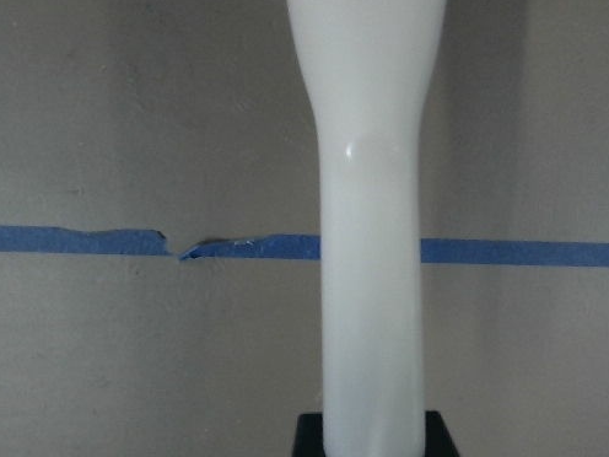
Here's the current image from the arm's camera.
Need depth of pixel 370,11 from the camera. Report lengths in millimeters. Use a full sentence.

The distance from the camera to pixel 370,11 is 138 mm.

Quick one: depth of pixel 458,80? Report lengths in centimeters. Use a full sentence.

From the lens, pixel 458,80 is about 19.8 cm away.

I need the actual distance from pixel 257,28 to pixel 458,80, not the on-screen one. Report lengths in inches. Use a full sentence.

The straight-line distance between pixel 257,28 and pixel 458,80 is 2.8 in.

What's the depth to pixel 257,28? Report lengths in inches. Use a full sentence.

Relative to the camera, pixel 257,28 sits at a depth of 7.6 in.

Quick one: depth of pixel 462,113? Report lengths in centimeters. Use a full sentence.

In camera coordinates, pixel 462,113 has a depth of 20.1 cm.

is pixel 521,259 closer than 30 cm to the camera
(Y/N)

Y

